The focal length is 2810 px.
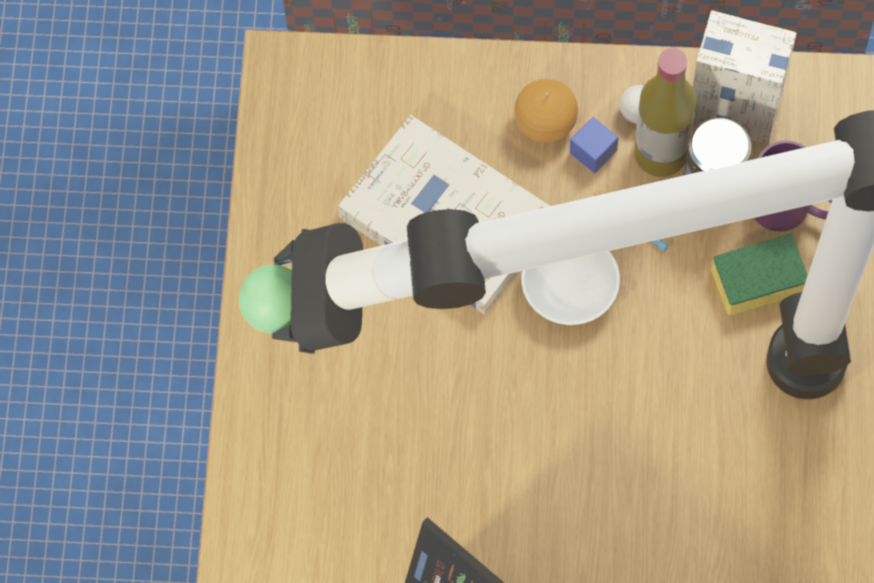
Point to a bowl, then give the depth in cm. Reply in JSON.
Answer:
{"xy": [573, 288], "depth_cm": 305.7}

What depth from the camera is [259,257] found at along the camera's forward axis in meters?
3.083

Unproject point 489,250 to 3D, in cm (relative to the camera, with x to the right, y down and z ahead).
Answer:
(4.7, -3.7, 251.0)

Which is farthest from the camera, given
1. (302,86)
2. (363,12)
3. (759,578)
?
(363,12)

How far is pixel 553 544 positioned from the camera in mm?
2958

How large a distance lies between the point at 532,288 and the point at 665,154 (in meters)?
0.204

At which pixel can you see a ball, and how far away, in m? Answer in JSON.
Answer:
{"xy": [267, 298], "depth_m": 2.677}

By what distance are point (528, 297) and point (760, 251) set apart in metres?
0.255

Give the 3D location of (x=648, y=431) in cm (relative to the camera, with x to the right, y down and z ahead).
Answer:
(22.6, 14.9, 300.1)

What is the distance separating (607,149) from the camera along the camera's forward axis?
3083mm

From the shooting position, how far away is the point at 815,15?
3656 millimetres

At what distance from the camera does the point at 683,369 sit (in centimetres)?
302.5

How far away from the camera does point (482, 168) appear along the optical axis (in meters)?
3.081

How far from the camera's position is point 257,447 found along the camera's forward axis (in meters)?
3.004

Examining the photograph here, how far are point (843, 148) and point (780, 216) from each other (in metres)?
0.535

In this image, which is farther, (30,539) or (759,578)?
(30,539)

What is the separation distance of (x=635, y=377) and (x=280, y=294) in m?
0.507

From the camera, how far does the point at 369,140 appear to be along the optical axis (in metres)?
3.130

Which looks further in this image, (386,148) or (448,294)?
(386,148)
